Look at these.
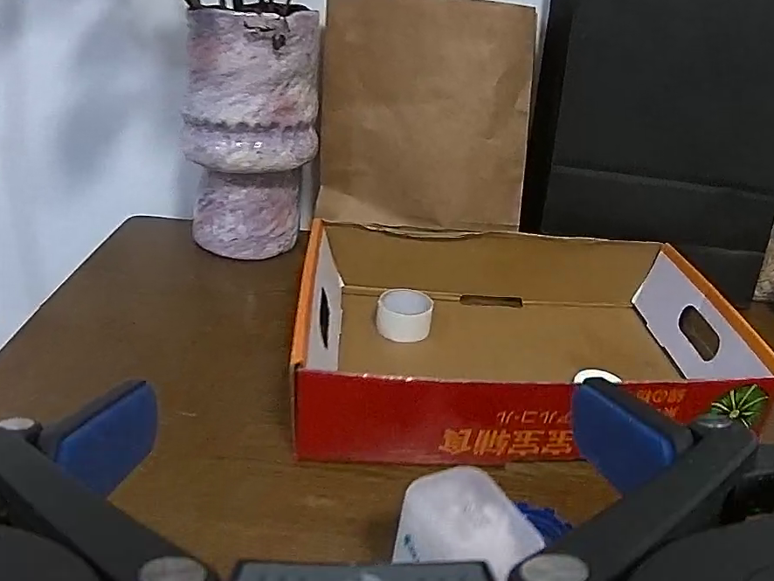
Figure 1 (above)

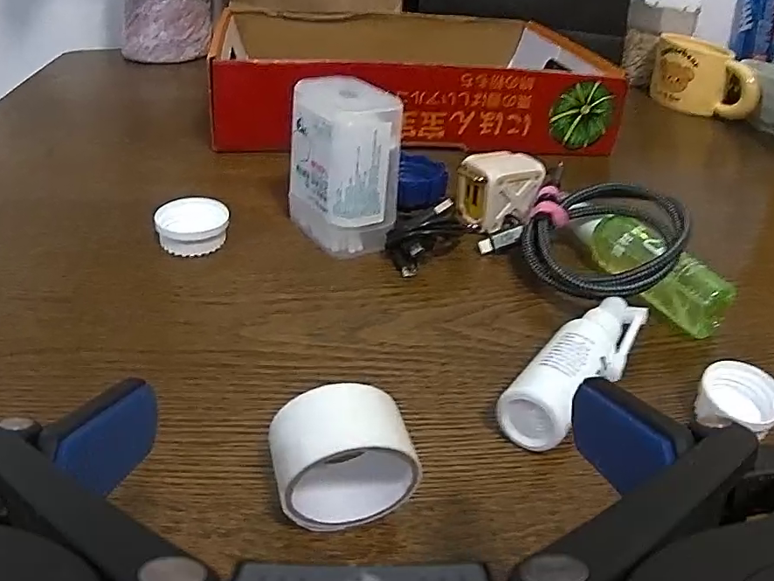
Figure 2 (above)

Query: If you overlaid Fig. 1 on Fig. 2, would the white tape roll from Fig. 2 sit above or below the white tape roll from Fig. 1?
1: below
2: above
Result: 1: below
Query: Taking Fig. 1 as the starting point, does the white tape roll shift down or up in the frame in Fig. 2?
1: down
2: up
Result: 1: down
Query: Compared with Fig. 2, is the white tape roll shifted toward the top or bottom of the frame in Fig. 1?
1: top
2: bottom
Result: 1: top
